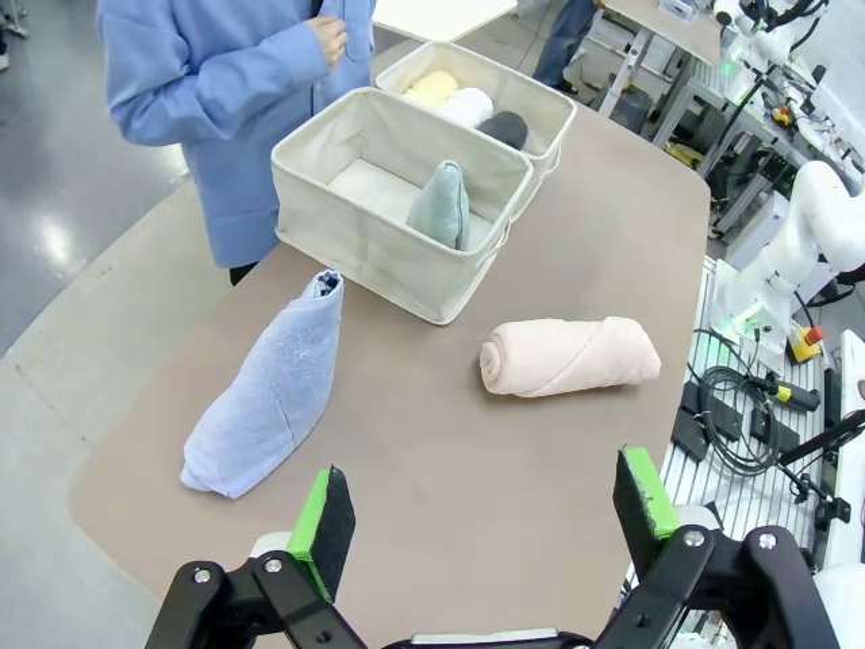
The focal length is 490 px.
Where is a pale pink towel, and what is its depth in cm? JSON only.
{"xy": [533, 357], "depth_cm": 54.1}
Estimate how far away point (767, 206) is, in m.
2.06
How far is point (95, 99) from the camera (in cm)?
200.6
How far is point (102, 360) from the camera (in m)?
1.34
